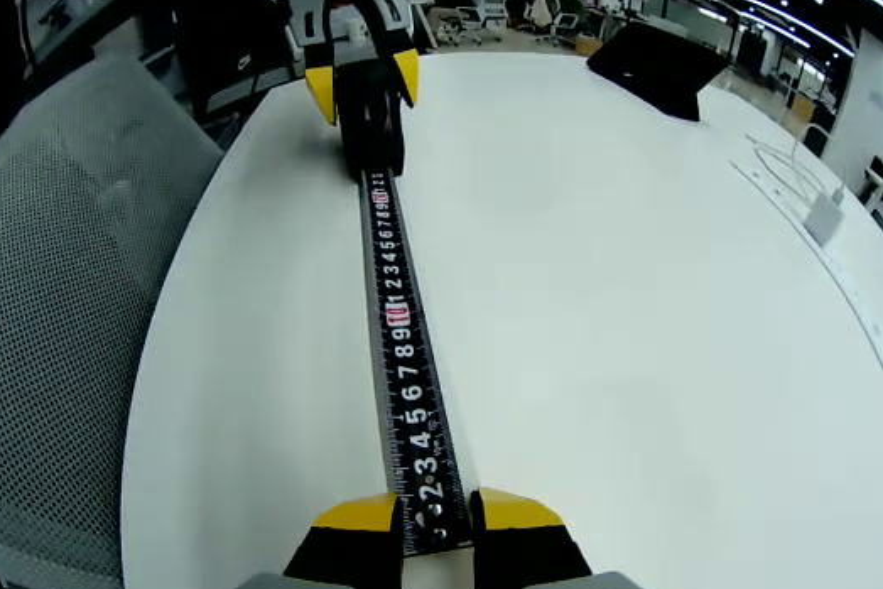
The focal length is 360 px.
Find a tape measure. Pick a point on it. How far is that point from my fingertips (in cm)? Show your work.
Where the fingertips would meet: at (437, 490), depth ≈ 12.5 cm
Tape measure: at (426, 485), depth ≈ 12.2 cm
Ahead = object depth - fingertip depth = 12.2 - 12.5 = -0.3 cm
Right of the fingertips ≈ -0.4 cm
Down from the fingertips ≈ -0.4 cm
Straight-line distance = √(ahead² + right² + down²) = √((-0.3)² + (-0.4)² + (-0.4)²) = 0.6 cm
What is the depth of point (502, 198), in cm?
22.9
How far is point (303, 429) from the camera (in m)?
0.146
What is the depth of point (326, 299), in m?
0.187
